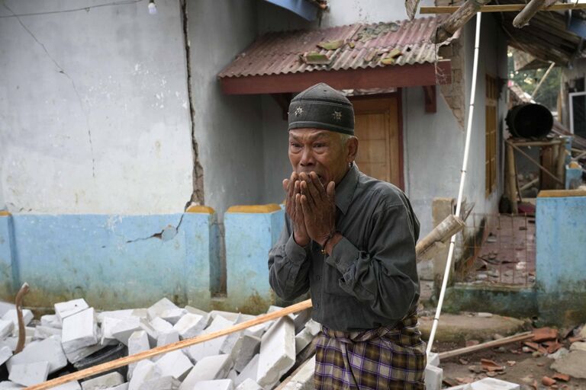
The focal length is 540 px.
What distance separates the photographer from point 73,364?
5.12 meters

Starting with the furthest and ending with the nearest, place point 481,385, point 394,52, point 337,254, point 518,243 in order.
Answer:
point 518,243
point 394,52
point 481,385
point 337,254

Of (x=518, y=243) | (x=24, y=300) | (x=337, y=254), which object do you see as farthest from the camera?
(x=518, y=243)

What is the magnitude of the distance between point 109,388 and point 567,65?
12.3 m

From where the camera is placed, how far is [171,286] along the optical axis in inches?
266

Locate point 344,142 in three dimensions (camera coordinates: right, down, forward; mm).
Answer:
(196, -199, 2045)

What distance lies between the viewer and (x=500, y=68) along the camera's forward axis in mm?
12039

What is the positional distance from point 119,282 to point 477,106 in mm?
5982

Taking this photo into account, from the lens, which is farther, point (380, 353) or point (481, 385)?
point (481, 385)

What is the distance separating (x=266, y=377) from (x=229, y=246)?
2471mm

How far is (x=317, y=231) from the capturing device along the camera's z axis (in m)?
1.95

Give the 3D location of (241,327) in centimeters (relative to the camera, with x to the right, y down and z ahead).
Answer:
(-44, 114, 463)

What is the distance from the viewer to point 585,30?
8.07 m

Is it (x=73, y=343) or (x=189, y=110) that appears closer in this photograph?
(x=73, y=343)

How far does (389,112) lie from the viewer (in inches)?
295

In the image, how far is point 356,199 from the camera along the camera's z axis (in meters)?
2.06

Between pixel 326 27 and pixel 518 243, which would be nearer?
pixel 326 27

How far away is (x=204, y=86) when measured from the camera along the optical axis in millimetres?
6781

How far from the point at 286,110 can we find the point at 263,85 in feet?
4.22

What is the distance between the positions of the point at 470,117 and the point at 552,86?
26905 millimetres

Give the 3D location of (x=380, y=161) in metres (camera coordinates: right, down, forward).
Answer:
(1.24, -0.48, 7.62)

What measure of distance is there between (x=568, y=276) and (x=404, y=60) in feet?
9.42

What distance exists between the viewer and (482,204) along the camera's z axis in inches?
365
